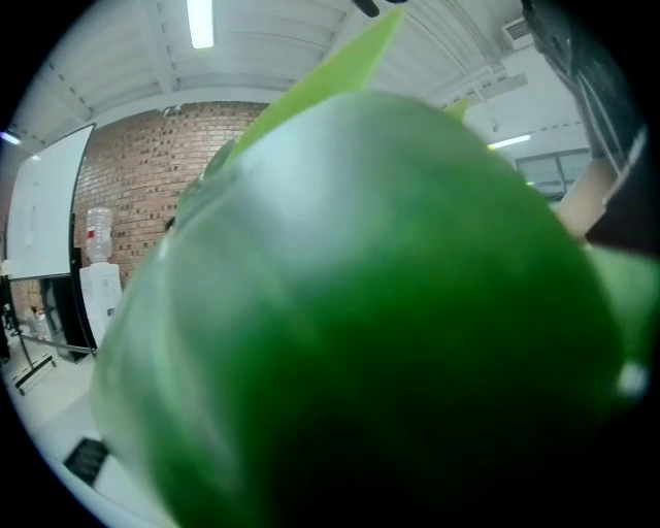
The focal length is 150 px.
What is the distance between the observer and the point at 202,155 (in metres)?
1.07

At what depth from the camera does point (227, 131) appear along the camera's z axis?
1.13 metres
